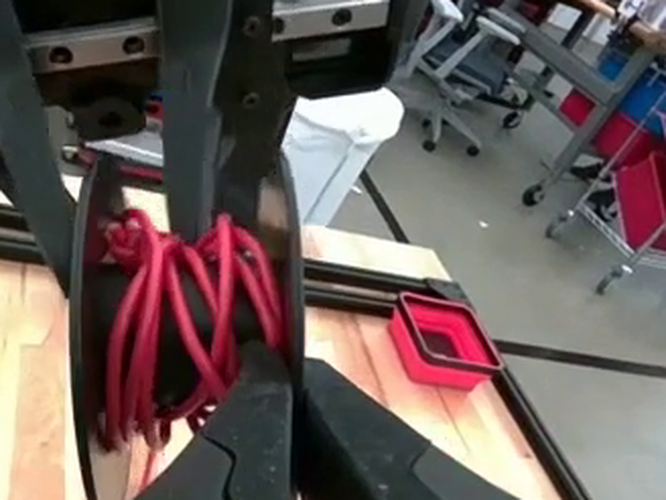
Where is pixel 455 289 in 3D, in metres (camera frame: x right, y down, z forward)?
(0.169, 0.057, 0.970)

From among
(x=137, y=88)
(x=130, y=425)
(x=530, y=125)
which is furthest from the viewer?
(x=530, y=125)

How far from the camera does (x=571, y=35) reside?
3.87 meters

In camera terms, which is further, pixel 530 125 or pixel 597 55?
pixel 530 125

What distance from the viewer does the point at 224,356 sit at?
0.11 metres

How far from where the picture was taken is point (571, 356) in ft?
8.79

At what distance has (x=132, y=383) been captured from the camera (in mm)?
107

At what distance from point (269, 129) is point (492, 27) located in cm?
373.2

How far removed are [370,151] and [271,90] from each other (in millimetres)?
1916

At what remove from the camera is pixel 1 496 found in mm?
461

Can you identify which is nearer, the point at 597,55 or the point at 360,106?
the point at 360,106

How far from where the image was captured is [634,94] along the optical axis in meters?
3.50

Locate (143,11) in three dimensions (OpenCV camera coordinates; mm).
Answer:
(-52, -65, 174)

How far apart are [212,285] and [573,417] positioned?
8.067 ft

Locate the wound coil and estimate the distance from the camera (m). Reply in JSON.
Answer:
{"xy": [224, 289], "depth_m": 0.111}

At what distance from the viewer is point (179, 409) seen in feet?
0.37

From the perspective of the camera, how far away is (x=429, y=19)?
3223mm

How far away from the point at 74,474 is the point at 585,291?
301.6 centimetres
